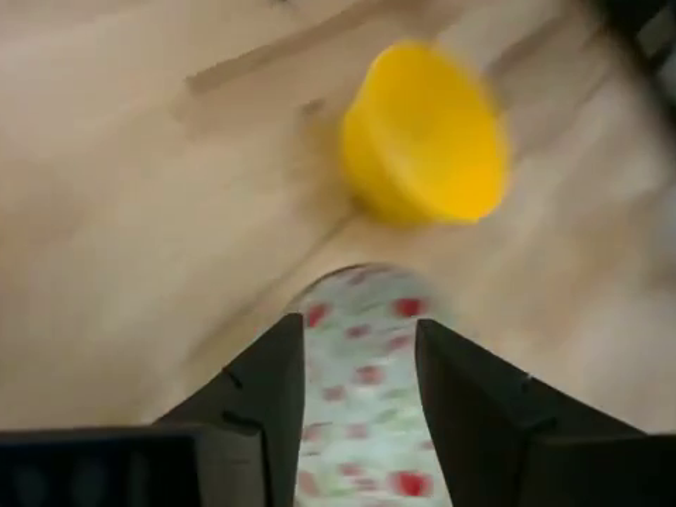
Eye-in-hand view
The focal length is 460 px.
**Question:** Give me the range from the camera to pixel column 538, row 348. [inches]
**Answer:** Approximately 12.3 inches.

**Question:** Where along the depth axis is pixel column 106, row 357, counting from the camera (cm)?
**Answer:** I'd say 18.9 centimeters.

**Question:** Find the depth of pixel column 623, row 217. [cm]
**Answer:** 39.1 centimeters or so.

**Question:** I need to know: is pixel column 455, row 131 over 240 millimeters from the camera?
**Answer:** yes

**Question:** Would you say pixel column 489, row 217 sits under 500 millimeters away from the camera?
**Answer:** yes

